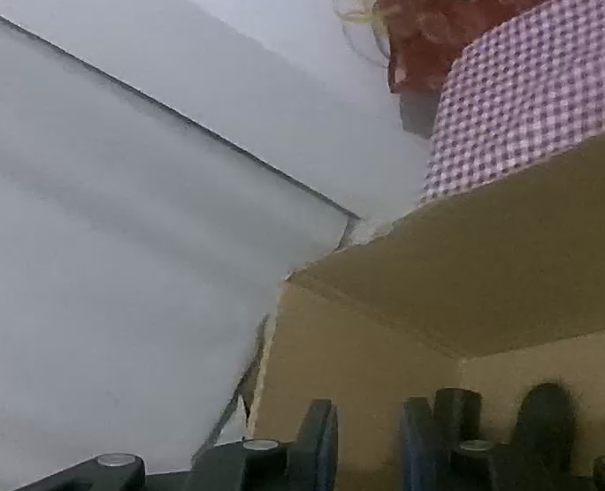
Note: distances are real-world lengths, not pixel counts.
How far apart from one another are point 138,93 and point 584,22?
92.5cm

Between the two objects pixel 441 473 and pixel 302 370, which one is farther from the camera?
pixel 302 370

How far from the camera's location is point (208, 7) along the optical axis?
899 millimetres

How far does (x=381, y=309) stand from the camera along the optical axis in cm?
28.6

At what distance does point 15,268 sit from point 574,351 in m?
0.96

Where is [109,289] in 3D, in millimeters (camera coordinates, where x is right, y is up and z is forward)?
(-336, -74, 1111)

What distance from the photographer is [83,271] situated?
108.7 cm

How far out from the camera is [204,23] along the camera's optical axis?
2.995 ft

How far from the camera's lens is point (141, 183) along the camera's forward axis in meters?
1.15

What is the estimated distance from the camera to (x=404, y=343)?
0.30m

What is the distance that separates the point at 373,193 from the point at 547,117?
90.3 centimetres

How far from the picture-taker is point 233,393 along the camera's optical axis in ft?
4.03

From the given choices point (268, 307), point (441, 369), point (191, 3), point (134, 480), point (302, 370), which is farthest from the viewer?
point (268, 307)

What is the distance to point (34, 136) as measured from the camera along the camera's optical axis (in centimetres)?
105.0

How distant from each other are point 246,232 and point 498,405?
99.8cm

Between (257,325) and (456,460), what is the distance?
1.18 m

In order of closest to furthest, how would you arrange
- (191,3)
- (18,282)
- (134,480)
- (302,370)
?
(134,480), (302,370), (191,3), (18,282)

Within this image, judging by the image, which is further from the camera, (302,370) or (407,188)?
(407,188)

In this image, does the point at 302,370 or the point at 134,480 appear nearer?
the point at 134,480

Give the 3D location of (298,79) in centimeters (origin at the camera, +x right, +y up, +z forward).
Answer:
(-0.9, 25.4, 98.7)

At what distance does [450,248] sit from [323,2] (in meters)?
0.90

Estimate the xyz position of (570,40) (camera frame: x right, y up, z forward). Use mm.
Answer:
(155, 122, 351)

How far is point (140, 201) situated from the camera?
45.22 inches
